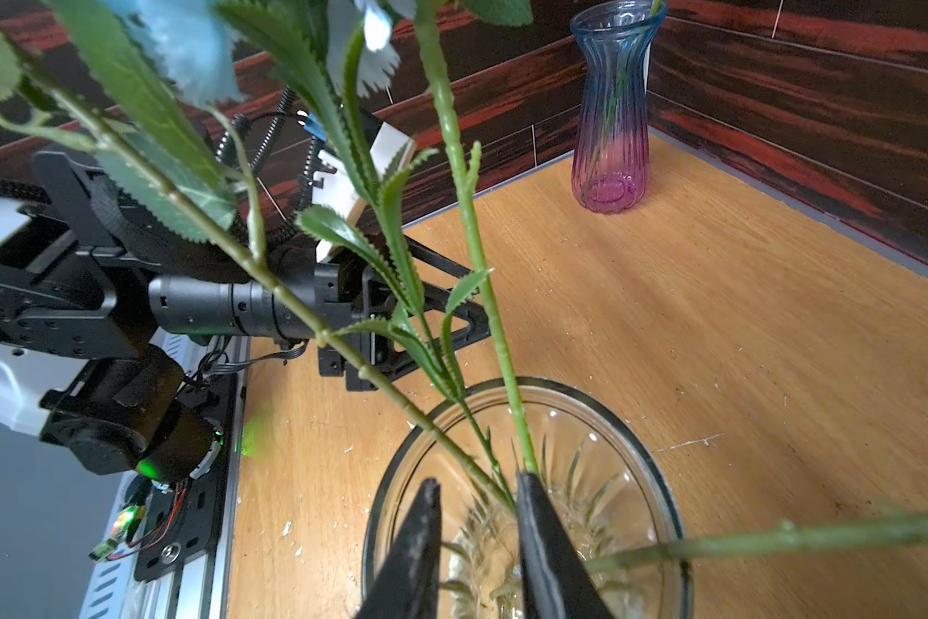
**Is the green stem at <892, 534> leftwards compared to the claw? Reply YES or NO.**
NO

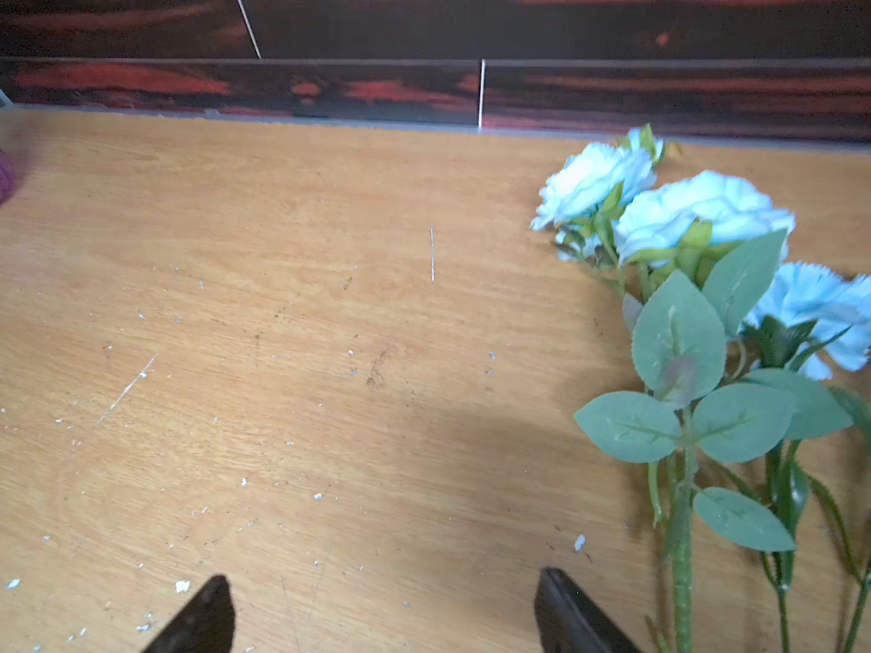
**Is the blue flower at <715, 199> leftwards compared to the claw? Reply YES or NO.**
NO

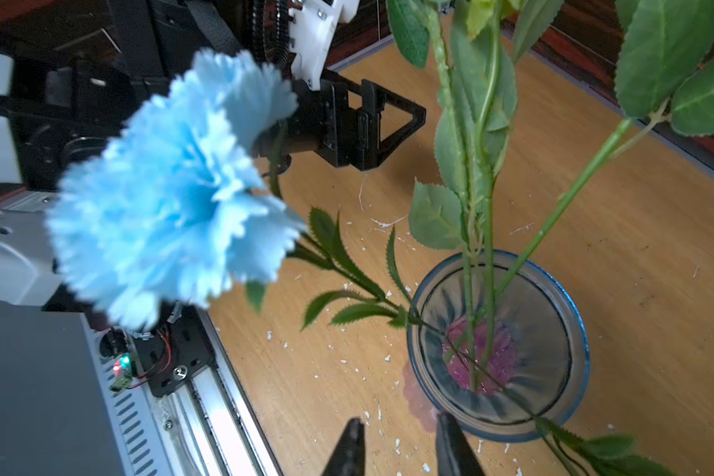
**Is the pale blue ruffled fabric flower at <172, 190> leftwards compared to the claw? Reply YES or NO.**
YES

